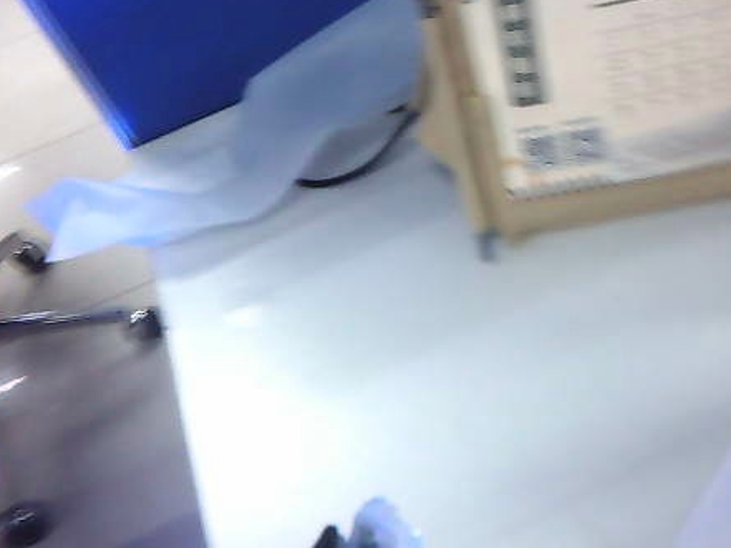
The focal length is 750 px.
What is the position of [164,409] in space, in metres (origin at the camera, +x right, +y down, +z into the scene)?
(-0.338, 0.229, 1.320)

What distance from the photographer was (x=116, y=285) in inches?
60.08

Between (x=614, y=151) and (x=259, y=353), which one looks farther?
(x=259, y=353)

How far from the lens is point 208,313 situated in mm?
431

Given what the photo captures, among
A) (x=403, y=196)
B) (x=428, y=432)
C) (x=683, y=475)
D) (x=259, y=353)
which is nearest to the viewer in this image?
(x=683, y=475)

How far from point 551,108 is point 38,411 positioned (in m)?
1.277

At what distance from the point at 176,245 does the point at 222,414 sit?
0.131 meters

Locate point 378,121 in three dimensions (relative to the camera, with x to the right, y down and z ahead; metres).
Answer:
(0.008, -0.091, 0.446)

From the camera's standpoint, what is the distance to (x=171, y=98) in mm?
520

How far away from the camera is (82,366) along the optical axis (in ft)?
4.695

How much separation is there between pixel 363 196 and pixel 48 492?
104.9cm

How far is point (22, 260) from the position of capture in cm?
163.5

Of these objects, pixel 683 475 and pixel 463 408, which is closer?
pixel 683 475

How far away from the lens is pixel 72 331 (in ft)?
4.895

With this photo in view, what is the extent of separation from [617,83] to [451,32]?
8.0cm

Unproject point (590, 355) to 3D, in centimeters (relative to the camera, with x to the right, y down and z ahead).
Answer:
(10.5, 3.8, 34.6)

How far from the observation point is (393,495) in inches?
13.08

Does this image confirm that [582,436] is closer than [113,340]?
Yes

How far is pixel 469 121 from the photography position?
36.0cm

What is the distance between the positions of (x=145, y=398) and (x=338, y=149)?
0.980 meters

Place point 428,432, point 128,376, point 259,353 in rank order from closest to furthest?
point 428,432
point 259,353
point 128,376

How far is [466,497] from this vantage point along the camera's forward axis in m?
0.322

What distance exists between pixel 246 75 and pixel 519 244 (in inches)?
9.53
